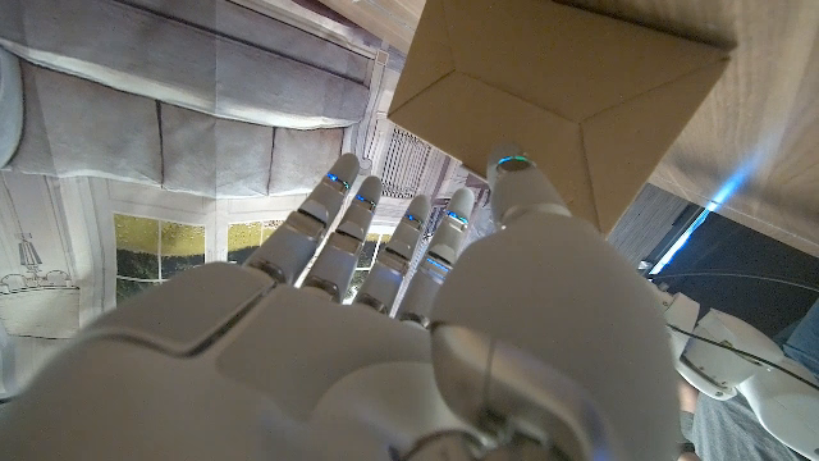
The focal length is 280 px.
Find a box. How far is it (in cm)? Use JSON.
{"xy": [532, 72], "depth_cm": 14.7}
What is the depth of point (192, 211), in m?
0.57
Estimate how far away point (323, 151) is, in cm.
68.3
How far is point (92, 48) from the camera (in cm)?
42.4
